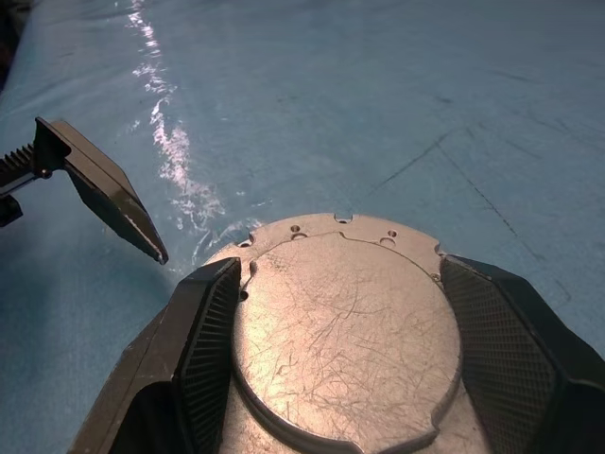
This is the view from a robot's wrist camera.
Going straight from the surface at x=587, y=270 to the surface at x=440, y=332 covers 10.2cm.
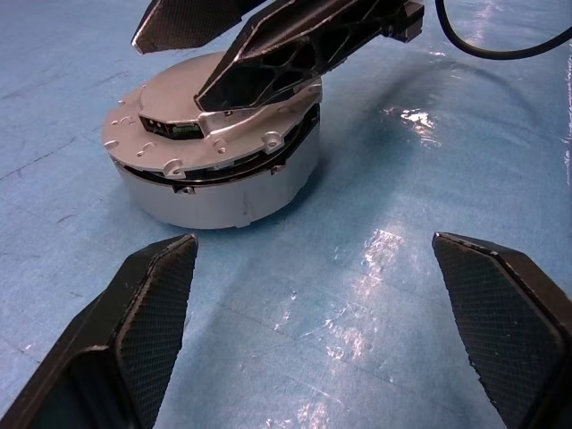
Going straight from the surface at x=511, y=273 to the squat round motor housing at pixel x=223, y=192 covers 9.5cm.
